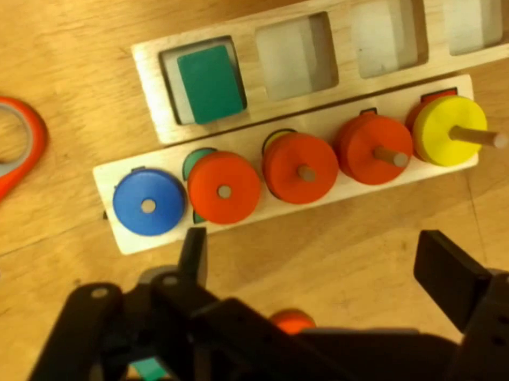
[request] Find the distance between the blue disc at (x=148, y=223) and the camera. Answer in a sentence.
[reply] From where the picture was taken, the blue disc at (x=148, y=223) is about 21.2 cm away.
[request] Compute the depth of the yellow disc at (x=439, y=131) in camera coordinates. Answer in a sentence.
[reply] The camera sees the yellow disc at (x=439, y=131) at a depth of 20.3 cm.
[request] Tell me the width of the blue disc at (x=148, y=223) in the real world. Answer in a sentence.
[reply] The blue disc at (x=148, y=223) has a width of 3.8 cm.
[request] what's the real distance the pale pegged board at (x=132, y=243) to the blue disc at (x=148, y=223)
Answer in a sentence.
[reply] distance from the pale pegged board at (x=132, y=243) to the blue disc at (x=148, y=223) is roughly 2.1 cm
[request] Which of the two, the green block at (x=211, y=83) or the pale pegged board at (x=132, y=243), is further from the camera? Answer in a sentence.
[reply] Between the green block at (x=211, y=83) and the pale pegged board at (x=132, y=243), the more distant from the lens is the pale pegged board.
